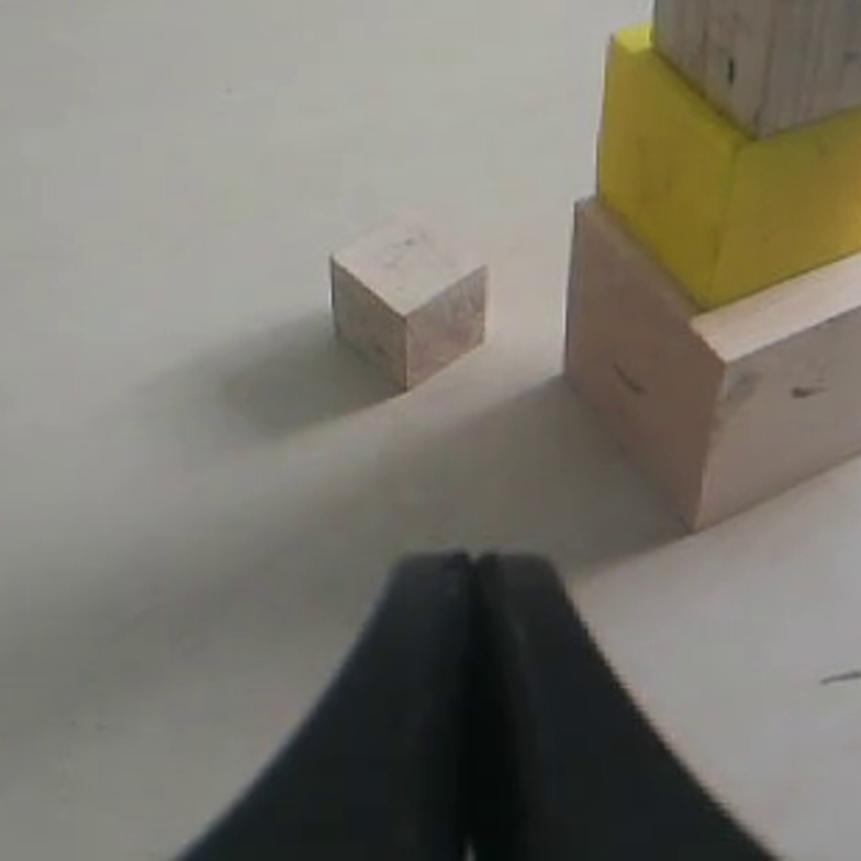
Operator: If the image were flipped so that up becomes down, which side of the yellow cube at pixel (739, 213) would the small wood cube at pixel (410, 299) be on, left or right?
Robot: left
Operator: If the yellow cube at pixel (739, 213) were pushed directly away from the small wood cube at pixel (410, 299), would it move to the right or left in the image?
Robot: right
